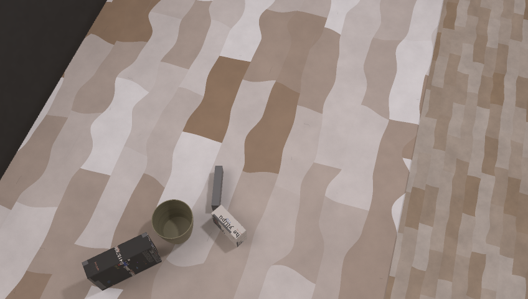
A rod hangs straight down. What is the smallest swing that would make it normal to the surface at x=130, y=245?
0 degrees
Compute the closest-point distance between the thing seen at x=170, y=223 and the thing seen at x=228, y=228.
0.025 meters
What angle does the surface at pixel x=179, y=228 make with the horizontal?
0 degrees
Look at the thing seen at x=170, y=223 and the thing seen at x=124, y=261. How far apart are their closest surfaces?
0.010 meters
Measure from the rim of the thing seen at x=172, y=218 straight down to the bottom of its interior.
0.047 meters
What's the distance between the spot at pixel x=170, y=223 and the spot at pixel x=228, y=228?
0.097 meters
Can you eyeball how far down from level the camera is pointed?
62 degrees
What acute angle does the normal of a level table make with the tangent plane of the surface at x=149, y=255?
0 degrees
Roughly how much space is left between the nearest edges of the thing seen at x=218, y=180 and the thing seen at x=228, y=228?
0.006 meters
